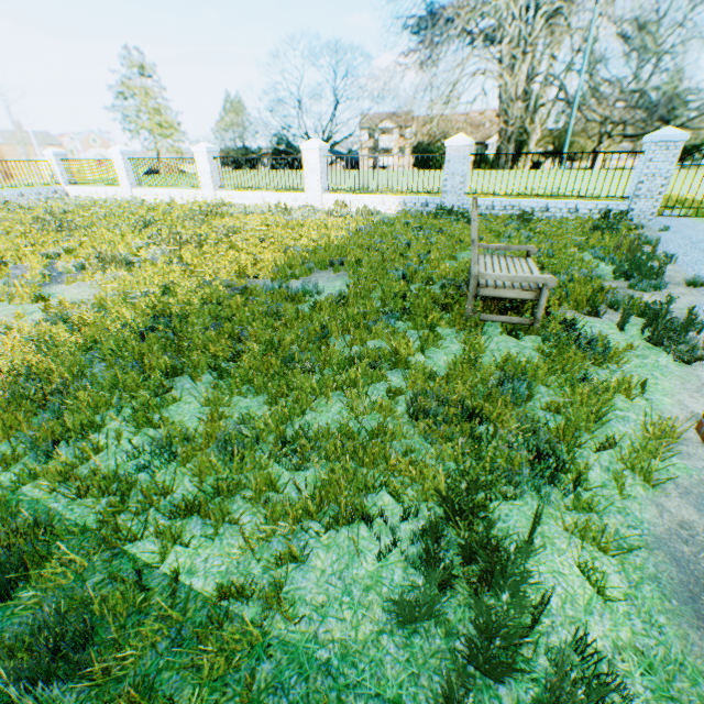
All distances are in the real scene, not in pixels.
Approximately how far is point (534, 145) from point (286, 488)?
68200 mm

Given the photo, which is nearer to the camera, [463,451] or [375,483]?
[375,483]

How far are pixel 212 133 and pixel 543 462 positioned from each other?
214 feet

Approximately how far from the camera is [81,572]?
72.5 inches

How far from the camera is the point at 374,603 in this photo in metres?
1.79

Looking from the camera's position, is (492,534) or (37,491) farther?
(37,491)

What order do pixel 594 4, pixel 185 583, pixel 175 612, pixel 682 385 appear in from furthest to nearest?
pixel 594 4
pixel 682 385
pixel 185 583
pixel 175 612

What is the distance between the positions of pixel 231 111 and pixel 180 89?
22.6ft

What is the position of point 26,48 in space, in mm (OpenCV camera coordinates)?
(-38525, -35917, 41719)

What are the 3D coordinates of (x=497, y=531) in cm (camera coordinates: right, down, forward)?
(88, 108, 212)

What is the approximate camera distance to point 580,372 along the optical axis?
3.64 m

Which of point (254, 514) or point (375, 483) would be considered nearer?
point (254, 514)

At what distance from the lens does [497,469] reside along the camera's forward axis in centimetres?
241

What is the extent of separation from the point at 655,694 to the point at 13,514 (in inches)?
140

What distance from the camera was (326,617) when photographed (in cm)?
174

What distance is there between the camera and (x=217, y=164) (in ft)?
53.0

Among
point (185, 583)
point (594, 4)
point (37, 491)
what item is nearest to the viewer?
point (185, 583)

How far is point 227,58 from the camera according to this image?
162ft

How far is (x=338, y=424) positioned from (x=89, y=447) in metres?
1.89

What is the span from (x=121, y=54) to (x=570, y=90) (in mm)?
60988

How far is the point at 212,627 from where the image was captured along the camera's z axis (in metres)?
1.71

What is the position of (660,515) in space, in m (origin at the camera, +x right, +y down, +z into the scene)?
(1.93, 1.02, 2.20)

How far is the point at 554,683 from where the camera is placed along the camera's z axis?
139cm
